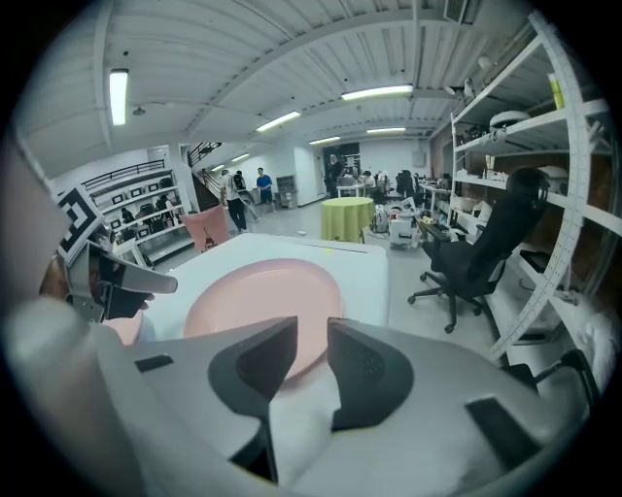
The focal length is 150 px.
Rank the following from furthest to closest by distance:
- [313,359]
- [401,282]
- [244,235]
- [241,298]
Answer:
1. [401,282]
2. [244,235]
3. [241,298]
4. [313,359]

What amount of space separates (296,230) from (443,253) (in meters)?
2.68

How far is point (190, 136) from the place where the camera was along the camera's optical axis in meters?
2.65

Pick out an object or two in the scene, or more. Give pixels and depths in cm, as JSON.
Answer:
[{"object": "plate", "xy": [257, 306], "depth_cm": 24.3}]

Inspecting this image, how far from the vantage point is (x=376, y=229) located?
8.256ft

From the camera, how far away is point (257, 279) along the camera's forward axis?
307 millimetres

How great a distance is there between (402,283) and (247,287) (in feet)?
5.05

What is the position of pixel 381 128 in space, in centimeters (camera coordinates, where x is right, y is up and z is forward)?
(222.3, 365.4, 360.8)

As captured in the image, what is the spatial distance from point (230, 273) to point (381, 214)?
2.65m

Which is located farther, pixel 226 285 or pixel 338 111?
pixel 338 111

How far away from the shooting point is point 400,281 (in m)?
1.38

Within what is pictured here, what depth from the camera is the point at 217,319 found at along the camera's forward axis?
215 mm

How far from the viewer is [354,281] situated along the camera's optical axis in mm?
278

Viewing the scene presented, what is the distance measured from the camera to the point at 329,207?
1.51m

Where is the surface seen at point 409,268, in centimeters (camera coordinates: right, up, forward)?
(117.2, -27.8, 153.0)

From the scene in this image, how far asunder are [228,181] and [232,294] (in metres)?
3.34

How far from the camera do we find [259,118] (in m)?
3.05
